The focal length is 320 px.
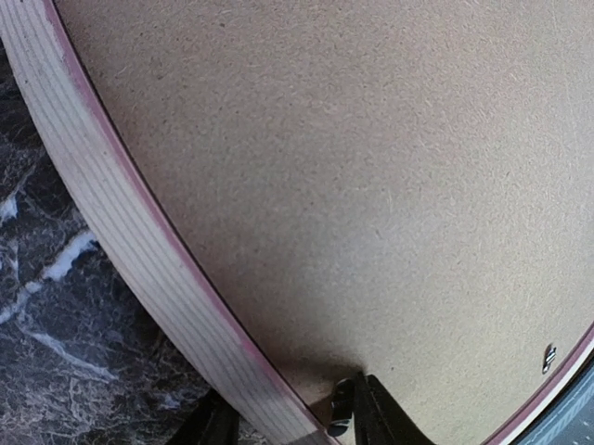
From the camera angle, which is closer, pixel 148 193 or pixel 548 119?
pixel 148 193

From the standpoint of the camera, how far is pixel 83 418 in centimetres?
8.6

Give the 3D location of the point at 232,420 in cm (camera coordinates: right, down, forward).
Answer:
(-1.7, 6.0, 8.3)

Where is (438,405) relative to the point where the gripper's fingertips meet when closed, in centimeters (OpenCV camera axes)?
(6.0, 2.2, 1.5)

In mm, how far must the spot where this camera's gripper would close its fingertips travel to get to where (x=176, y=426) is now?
47

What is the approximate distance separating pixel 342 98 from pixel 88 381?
0.389 ft

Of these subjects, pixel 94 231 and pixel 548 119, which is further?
pixel 548 119

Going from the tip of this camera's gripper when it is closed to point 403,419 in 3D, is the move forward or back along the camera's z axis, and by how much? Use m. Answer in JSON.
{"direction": "back", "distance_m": 0.029}

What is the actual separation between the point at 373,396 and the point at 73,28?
0.126 meters

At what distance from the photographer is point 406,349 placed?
0.097 metres

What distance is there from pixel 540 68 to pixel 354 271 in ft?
0.362

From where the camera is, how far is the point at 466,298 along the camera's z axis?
9.9 centimetres

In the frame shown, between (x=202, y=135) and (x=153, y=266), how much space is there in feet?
0.105

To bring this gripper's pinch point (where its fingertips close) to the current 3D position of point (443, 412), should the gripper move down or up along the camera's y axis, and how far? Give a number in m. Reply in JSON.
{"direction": "down", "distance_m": 0.027}

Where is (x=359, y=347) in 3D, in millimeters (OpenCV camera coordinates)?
(22, 38, 92)

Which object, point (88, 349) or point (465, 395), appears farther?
point (465, 395)

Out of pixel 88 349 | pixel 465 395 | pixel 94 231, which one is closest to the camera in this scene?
pixel 94 231

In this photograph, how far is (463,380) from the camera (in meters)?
0.108

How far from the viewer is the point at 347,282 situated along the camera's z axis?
8.7 cm

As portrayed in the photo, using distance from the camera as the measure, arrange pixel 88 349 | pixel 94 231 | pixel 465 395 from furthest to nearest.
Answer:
pixel 465 395, pixel 88 349, pixel 94 231

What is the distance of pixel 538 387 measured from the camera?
0.423 feet

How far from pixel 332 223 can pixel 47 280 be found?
0.086 metres

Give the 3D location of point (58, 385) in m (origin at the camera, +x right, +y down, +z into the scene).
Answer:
(-0.081, 0.057, 0.082)

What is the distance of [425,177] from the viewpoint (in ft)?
0.281

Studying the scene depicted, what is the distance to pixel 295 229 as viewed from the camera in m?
0.081

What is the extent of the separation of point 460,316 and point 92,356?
0.415ft

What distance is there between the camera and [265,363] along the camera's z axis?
7.9cm
